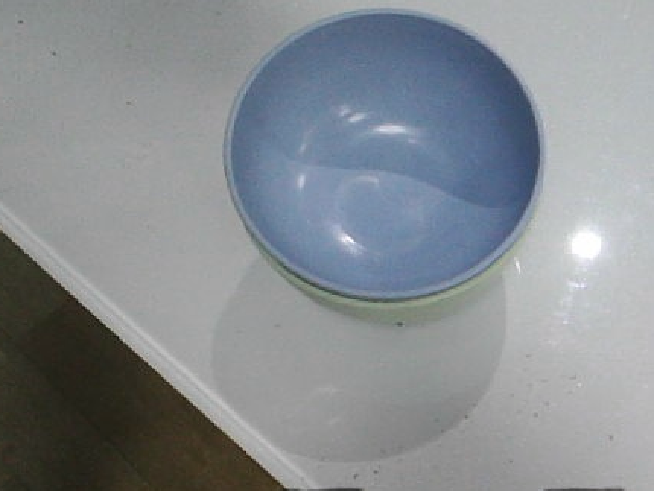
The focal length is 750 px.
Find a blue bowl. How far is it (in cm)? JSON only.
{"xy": [385, 149], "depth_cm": 38.0}
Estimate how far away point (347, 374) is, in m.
0.35
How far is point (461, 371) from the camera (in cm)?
35.4
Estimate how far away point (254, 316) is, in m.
0.37
